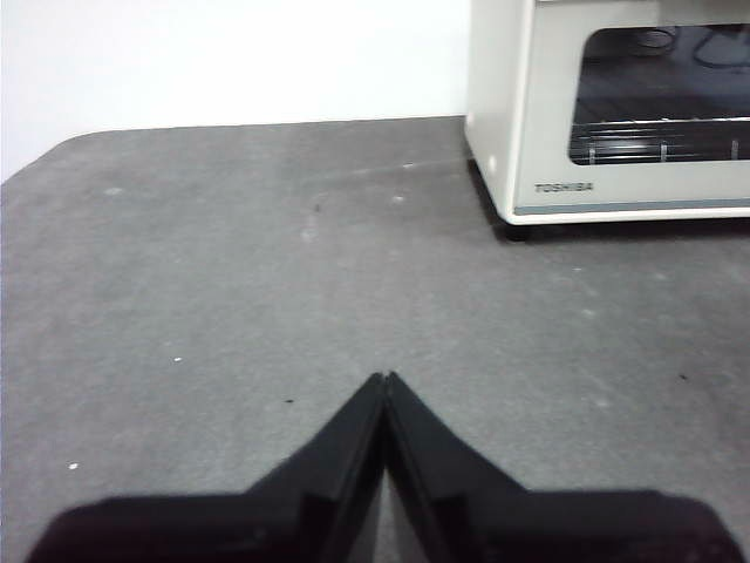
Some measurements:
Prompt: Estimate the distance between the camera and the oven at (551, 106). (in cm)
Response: 35.2 centimetres

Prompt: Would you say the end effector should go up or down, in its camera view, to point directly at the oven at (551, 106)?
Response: up

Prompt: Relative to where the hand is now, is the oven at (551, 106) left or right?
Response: right

